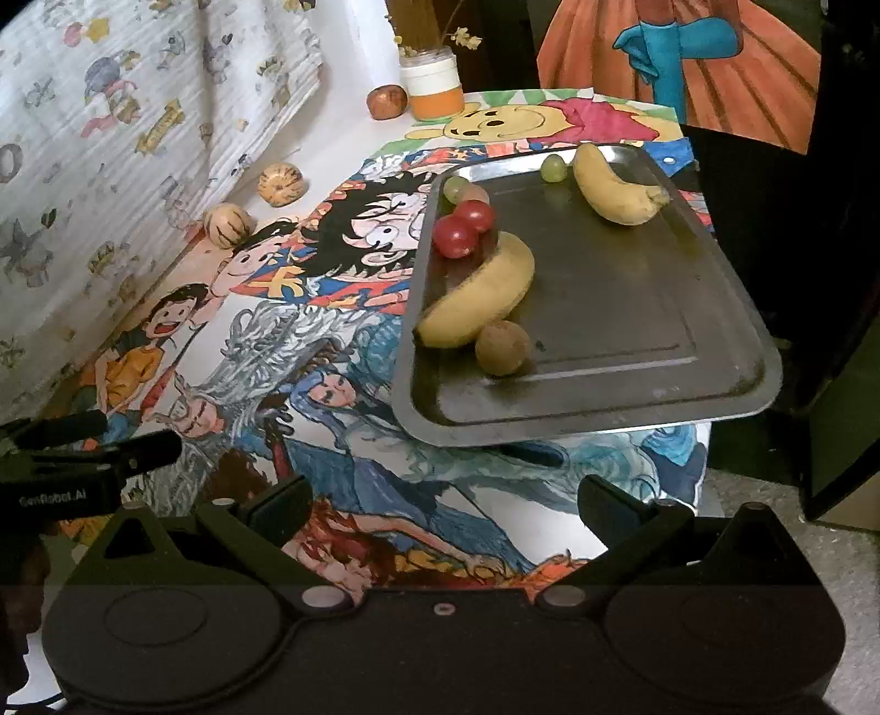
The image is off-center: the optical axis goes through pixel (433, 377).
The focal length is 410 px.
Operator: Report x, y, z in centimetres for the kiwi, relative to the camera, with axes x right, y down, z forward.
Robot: 2.8, -1.5, 20.1
